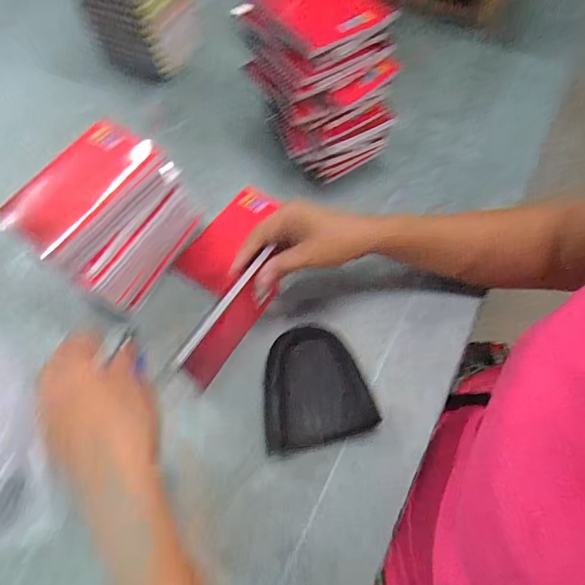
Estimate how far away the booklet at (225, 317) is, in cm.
39.7
